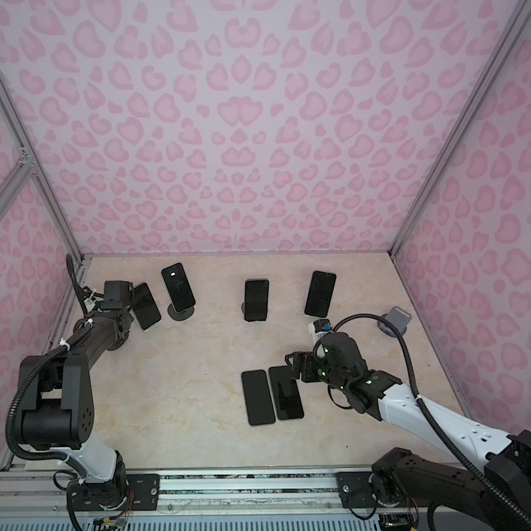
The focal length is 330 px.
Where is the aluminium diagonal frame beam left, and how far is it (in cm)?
(21, 171), 88.1 cm
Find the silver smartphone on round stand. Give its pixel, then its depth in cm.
(175, 277), 97.4 cm
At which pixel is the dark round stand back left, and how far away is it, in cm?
(182, 316), 104.4 cm
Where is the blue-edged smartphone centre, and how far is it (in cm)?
(256, 290), 97.6 cm
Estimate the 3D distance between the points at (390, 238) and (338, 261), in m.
0.214
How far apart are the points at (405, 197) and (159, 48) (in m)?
0.861
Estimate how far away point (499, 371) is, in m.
0.837
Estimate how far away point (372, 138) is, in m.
0.944
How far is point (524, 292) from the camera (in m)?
0.765
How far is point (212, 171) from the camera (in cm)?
101.4
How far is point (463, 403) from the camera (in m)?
0.930
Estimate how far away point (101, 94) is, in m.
0.846
